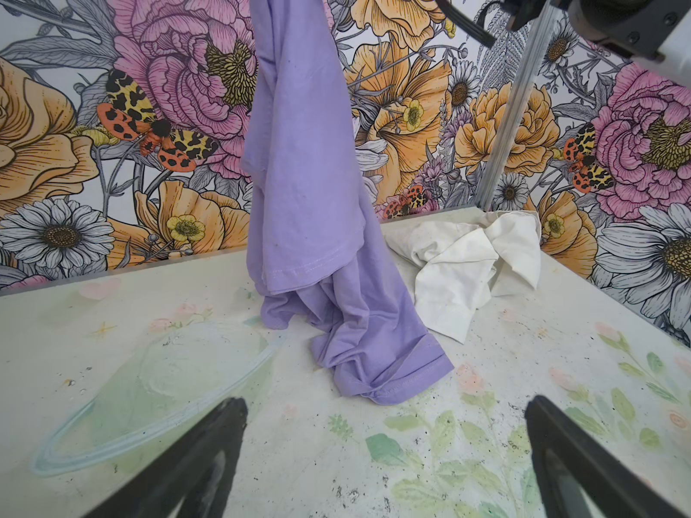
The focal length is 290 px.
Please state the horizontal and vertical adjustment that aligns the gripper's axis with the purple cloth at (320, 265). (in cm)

7 cm to the left / 7 cm down

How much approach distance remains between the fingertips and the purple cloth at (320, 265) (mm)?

approx. 222 mm

